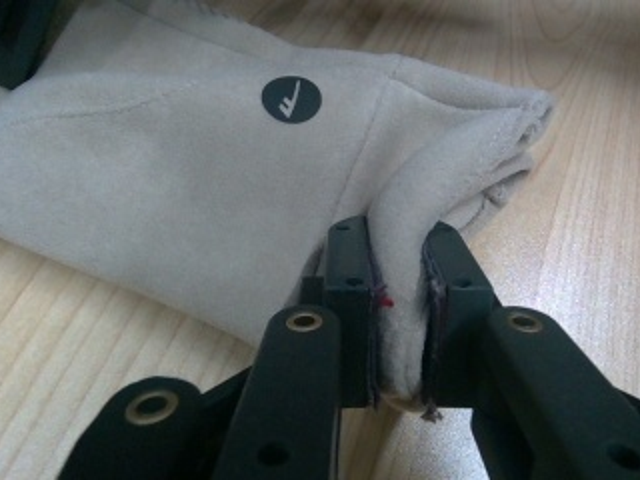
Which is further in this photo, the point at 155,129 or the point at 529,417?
the point at 155,129

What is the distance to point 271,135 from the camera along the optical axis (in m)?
0.12

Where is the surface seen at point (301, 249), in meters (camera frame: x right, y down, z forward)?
(-0.004, 0.002, 0.103)

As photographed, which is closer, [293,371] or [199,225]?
[293,371]

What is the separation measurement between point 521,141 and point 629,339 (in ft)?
0.20

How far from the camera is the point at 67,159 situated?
4.50 inches

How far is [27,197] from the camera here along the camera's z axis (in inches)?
4.33

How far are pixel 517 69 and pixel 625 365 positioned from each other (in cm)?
11.1

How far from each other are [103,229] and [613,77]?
18.0cm

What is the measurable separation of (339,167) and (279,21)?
3.80 inches

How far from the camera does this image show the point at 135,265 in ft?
0.34

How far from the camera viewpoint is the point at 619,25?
170 millimetres

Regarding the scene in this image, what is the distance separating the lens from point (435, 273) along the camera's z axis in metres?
0.08

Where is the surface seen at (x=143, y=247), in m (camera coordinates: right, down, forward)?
(-0.042, 0.002, 0.106)

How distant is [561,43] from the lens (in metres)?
0.17

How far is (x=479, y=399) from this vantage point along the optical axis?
7.6cm

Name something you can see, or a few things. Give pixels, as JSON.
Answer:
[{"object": "round dark logo", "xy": [293, 101]}]

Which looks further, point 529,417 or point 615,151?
point 615,151
